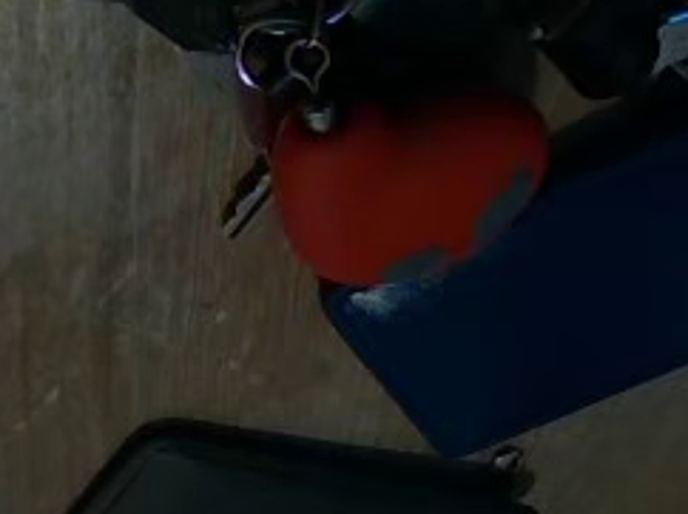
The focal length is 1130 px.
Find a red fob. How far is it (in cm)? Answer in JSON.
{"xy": [390, 197], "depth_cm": 15.5}
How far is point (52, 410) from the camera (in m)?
0.20
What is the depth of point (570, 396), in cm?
22.6
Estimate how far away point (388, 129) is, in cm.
15.1
